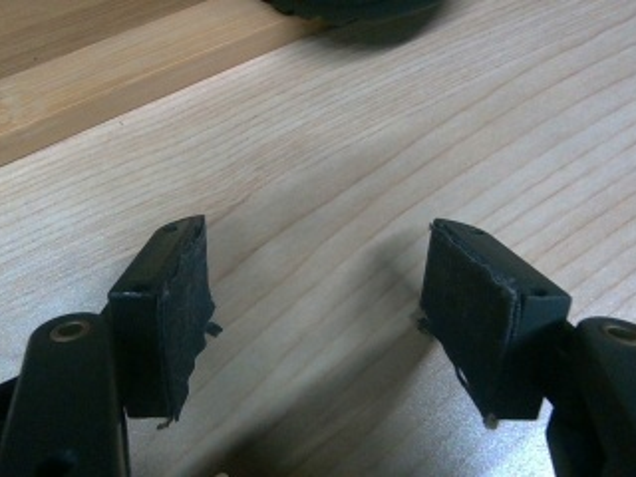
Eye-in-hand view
the spot at pixel x=601, y=130 camera depth = 140 millimetres.
depth at the spot at pixel x=364, y=348 = 105 millimetres.
depth at the spot at pixel x=487, y=219 = 123 millimetres.
the spot at pixel x=481, y=217 or the spot at pixel x=481, y=78 nearer camera = The spot at pixel x=481, y=217.
the spot at pixel x=468, y=187 distance to camera = 127 millimetres.
